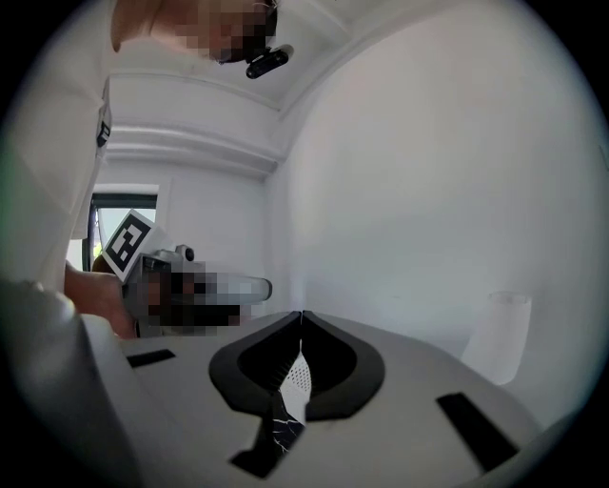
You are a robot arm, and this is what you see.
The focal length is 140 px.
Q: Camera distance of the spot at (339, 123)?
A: 0.711 m or so.
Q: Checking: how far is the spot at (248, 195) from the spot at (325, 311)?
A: I'd say 1.320 m.
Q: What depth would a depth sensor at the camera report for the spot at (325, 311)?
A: It's roughly 0.808 m from the lens.
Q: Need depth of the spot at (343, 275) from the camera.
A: Depth: 0.719 m.
